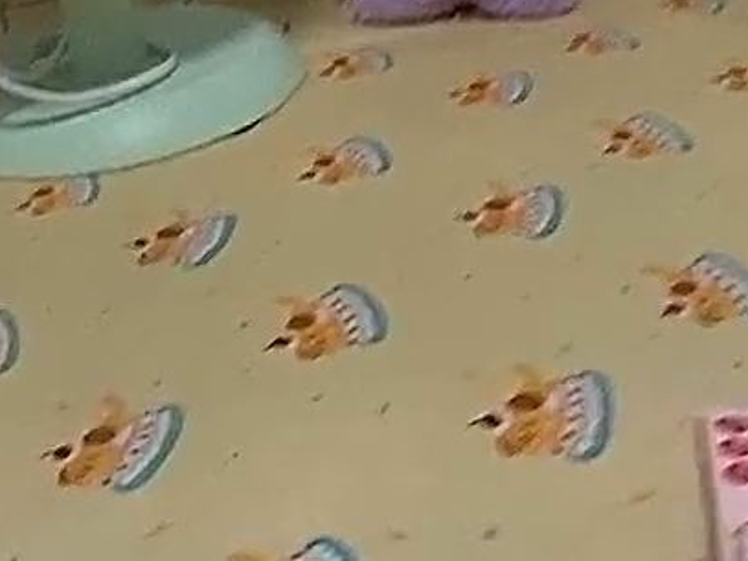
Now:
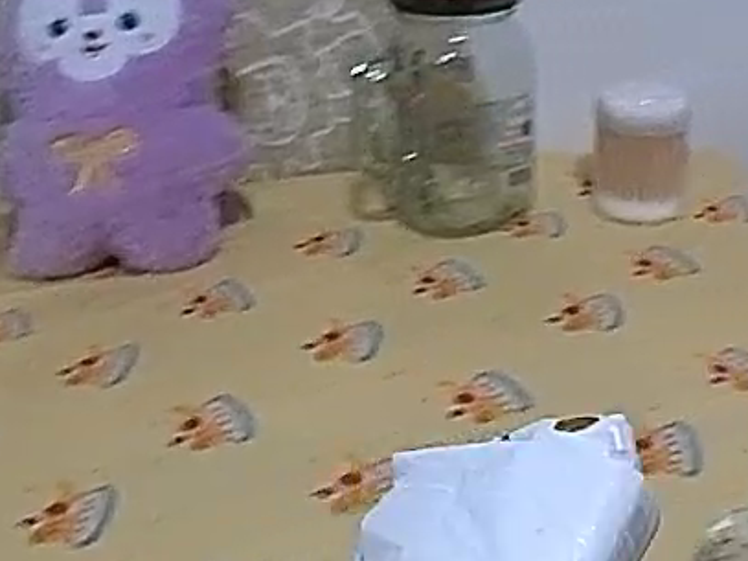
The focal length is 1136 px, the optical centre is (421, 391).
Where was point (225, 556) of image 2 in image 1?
[711, 245]
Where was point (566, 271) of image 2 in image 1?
out of view
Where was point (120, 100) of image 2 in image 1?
out of view
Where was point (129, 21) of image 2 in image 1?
out of view
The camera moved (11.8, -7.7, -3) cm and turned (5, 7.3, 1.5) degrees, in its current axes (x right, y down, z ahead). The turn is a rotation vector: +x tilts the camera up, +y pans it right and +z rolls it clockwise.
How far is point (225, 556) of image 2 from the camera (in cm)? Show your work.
Same point in image 1: (711, 245)
Lens distortion: too large to triangulate
Depth: about 40.6 cm
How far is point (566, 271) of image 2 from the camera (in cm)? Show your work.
Same point in image 1: out of view, so can't triangulate
Depth: about 59.6 cm
